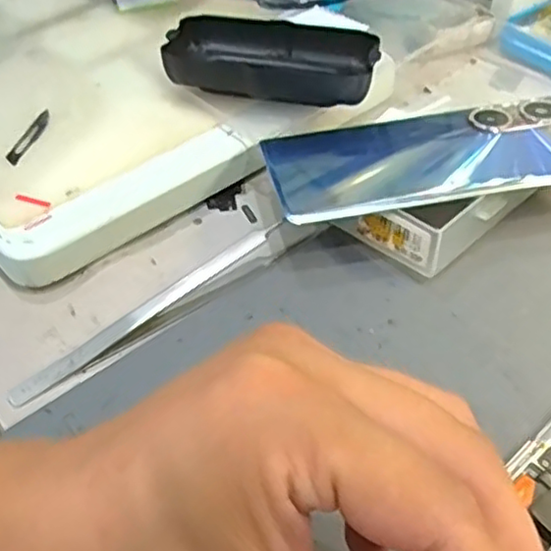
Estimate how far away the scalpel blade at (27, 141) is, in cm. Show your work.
Edge pixels: (49, 112), (9, 163)
Actual span ≈ 3.3 cm
Span in pixels = sqrt((49 - 9)^2 + (163 - 112)^2) = 65 px
Focal length ≈ 660 px
Depth = focal length * actual span / span in pixels = 660 * 3.3 / 65 = 33.5 cm
